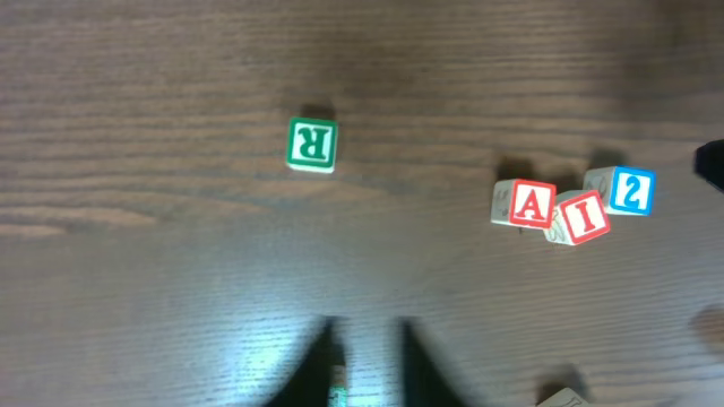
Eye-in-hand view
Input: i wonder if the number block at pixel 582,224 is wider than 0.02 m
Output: Yes
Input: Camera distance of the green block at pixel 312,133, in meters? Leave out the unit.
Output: 0.229
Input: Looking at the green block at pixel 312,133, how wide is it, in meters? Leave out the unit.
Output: 0.029
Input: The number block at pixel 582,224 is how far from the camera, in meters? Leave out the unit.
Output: 0.242
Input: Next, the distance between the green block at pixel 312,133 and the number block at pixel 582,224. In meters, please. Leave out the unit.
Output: 0.186
